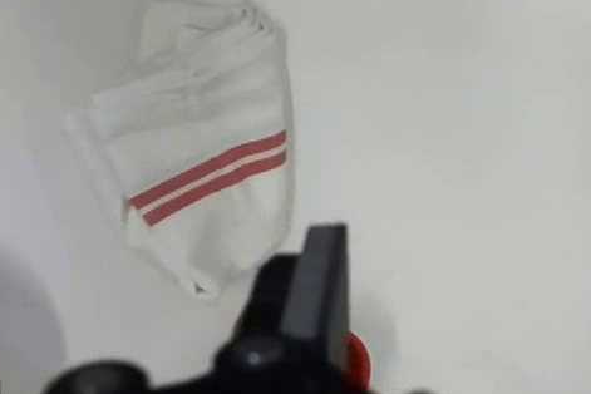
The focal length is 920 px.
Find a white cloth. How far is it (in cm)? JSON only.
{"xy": [185, 132], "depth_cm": 66.8}
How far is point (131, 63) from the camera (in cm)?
65.8
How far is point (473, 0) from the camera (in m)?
0.728
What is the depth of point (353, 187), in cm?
73.5
